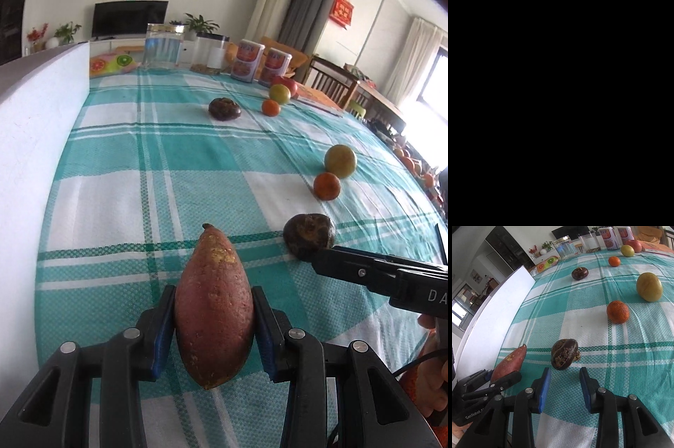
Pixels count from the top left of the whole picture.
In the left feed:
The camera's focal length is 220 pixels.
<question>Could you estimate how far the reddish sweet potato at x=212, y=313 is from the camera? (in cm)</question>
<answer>I'd say 8.6 cm.</answer>
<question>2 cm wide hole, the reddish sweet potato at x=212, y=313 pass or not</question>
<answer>No</answer>
